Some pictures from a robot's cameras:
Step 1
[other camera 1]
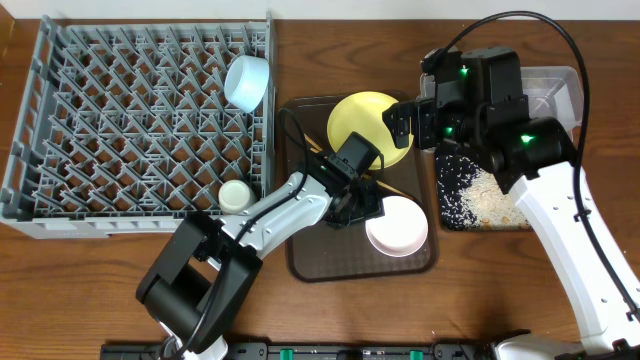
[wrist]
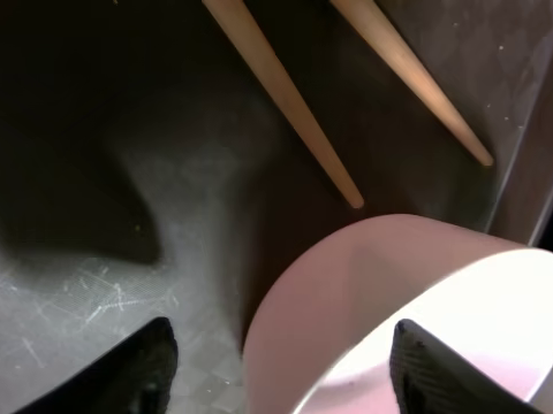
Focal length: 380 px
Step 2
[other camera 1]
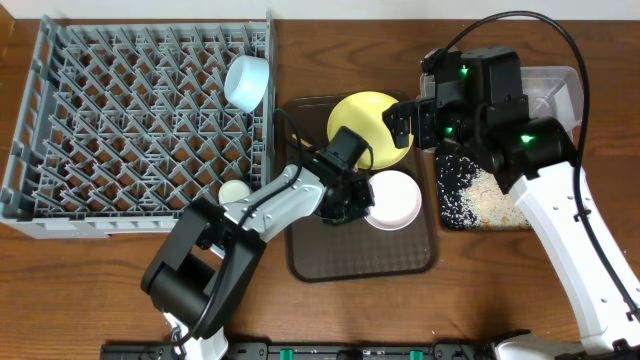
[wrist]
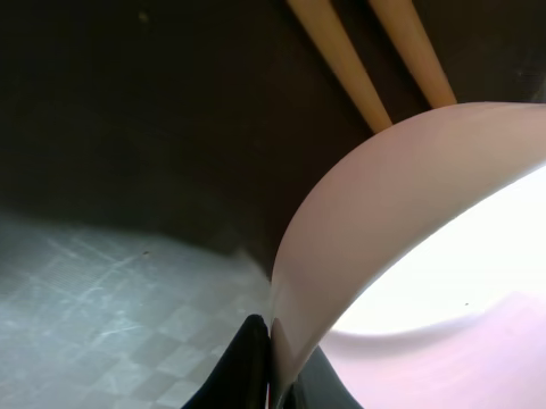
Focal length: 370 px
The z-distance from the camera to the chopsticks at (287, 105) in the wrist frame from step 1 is 3.9 inches.
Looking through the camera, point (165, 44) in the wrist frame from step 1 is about 3.3 inches away.
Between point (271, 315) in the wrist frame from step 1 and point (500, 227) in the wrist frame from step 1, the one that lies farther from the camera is point (500, 227) in the wrist frame from step 1.
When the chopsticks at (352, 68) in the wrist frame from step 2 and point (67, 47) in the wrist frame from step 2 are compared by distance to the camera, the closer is point (67, 47) in the wrist frame from step 2.
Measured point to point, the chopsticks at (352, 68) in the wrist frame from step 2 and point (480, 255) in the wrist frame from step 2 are 2.8 inches apart.
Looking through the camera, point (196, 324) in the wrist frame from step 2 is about 4.3 inches away.
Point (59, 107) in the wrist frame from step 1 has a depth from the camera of 3.2 inches.
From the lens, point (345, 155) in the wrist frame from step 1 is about 4.6 inches away.
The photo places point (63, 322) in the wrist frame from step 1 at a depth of 4.1 inches.
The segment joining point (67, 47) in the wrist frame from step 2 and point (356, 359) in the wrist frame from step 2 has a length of 4.5 inches.
